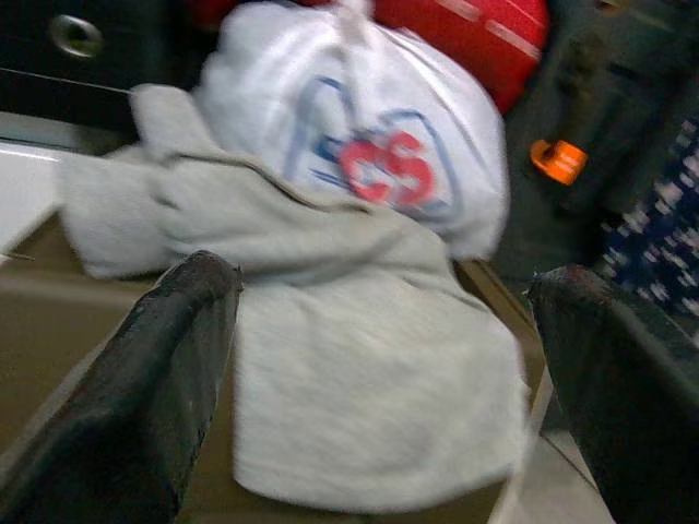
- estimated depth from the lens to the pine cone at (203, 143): Can't see any pine cone
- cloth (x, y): (371, 361)
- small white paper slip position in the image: Not visible
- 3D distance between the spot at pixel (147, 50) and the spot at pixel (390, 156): 194 millimeters
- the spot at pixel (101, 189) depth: 240 millimeters
